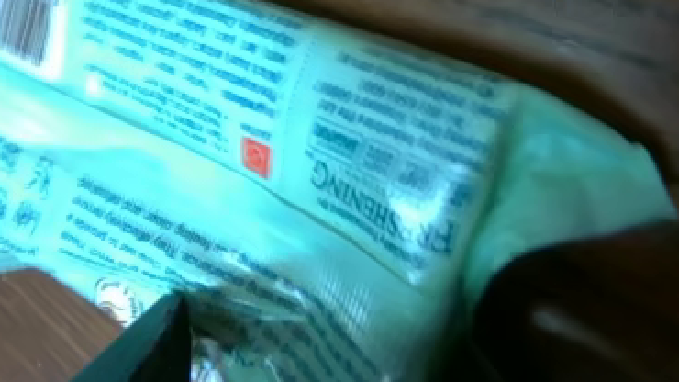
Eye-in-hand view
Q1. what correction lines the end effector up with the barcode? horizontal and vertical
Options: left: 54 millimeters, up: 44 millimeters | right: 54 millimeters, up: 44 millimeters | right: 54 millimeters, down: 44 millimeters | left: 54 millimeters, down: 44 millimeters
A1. left: 54 millimeters, up: 44 millimeters

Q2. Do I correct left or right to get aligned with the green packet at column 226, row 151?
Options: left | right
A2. left

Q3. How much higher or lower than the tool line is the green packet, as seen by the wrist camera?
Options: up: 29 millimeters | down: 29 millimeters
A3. up: 29 millimeters

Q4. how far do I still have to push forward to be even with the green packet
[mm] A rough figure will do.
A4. 5 millimeters

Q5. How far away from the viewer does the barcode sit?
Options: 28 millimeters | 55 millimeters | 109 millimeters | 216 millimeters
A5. 109 millimeters

